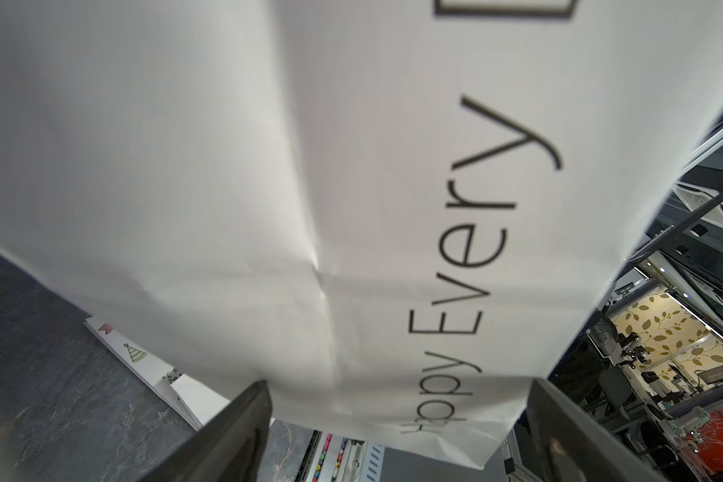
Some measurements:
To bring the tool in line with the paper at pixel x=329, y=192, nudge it left.
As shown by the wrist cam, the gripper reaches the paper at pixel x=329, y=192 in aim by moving up.
